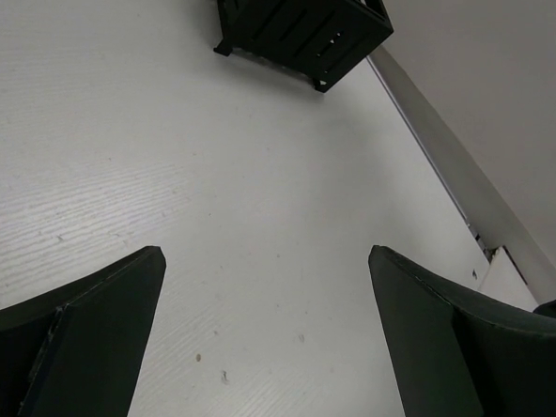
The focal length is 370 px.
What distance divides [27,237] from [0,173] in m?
0.05

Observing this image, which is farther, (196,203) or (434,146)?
(434,146)

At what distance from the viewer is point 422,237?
1.863 ft

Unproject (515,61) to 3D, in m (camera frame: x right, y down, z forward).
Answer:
(0.412, -0.255, 0.633)

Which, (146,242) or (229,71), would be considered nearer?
(146,242)

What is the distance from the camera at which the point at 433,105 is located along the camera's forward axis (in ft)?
2.38

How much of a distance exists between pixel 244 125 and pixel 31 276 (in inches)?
10.26

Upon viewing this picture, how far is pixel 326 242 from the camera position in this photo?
1.408ft

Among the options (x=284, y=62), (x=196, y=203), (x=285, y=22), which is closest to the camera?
(x=196, y=203)

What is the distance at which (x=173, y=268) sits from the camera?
0.996ft

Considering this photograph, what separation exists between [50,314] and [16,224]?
0.692 ft

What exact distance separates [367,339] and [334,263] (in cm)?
9.2

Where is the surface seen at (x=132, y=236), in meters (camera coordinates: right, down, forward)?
(-0.116, 0.022, 0.294)

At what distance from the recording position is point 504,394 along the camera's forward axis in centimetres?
6.3

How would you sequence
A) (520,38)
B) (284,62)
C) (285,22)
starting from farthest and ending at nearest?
(520,38) > (284,62) > (285,22)

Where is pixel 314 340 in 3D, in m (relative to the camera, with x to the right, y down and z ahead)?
(0.036, 0.131, 0.363)

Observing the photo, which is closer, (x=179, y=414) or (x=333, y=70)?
(x=179, y=414)

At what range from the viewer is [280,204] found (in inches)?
16.05

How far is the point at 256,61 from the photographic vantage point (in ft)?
1.58

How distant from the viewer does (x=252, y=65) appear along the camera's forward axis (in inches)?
18.67

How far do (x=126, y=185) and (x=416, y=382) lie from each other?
0.898 ft

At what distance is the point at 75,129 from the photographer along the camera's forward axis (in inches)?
11.78

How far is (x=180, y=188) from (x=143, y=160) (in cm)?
4.1
